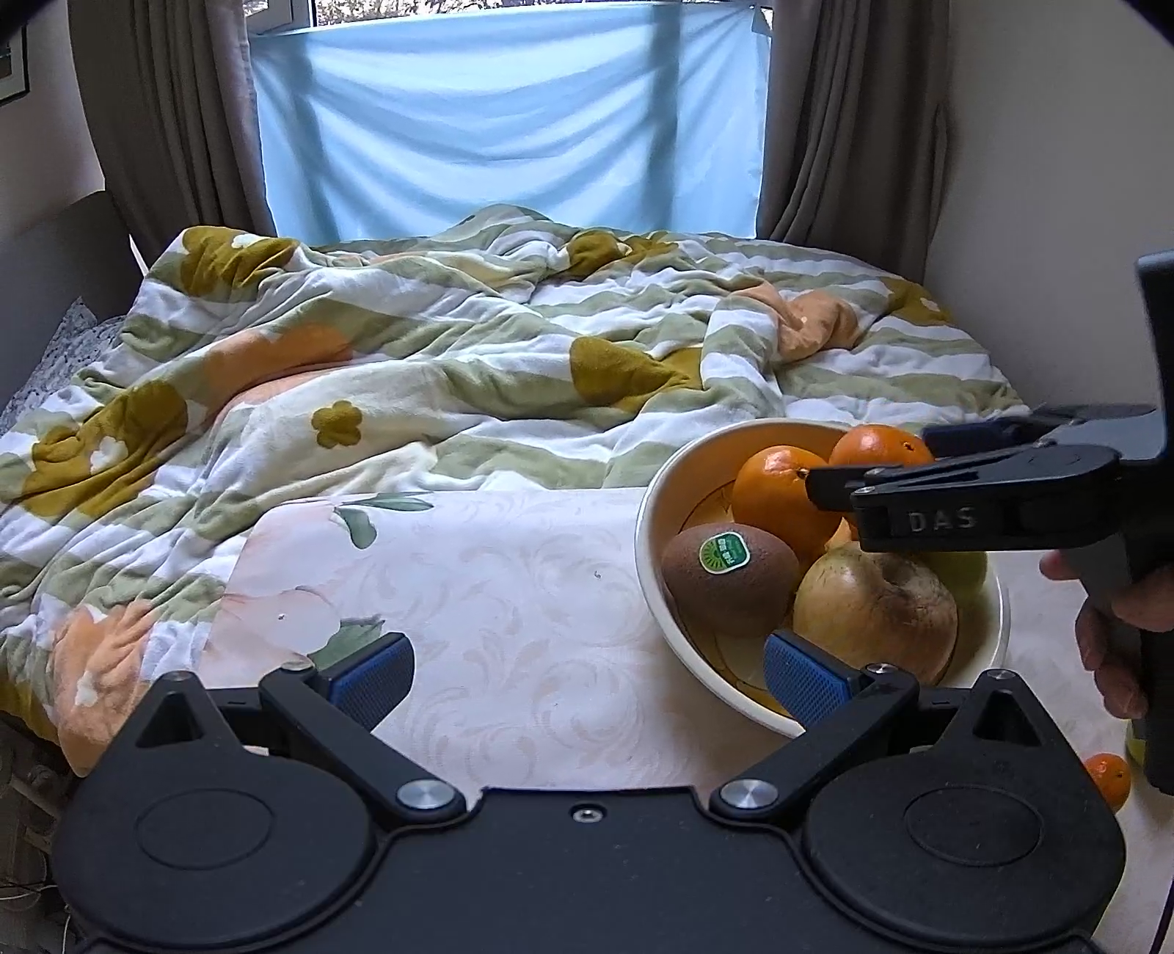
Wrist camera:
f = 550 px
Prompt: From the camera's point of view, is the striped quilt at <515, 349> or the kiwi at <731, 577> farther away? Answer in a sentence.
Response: Comparing how far the kiwi at <731, 577> and the striped quilt at <515, 349> are from the camera, the farther is the striped quilt.

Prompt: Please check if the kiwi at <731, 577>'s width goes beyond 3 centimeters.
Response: yes

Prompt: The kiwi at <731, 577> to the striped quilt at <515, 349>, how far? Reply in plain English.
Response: Straight-line distance, the kiwi at <731, 577> to the striped quilt at <515, 349>: 0.547 meters.

